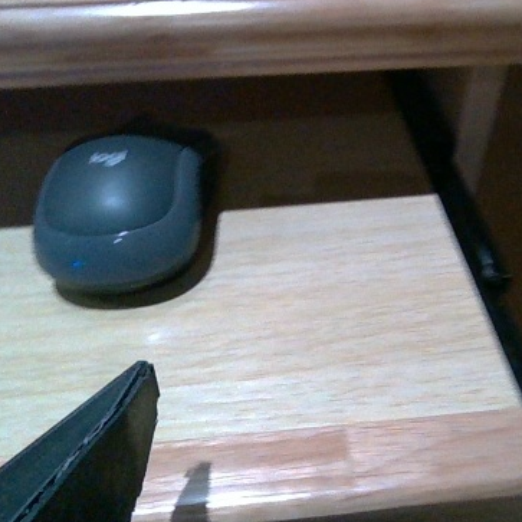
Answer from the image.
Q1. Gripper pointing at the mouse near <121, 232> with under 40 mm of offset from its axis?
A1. No.

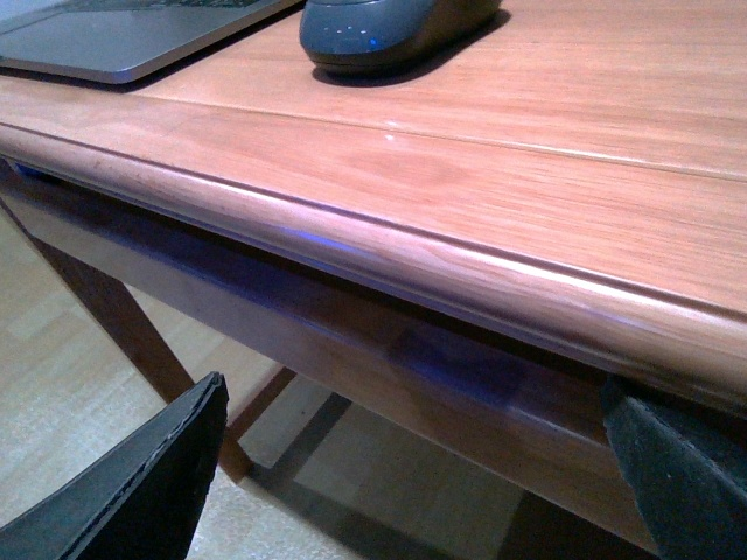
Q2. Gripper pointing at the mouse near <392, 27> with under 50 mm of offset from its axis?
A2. No.

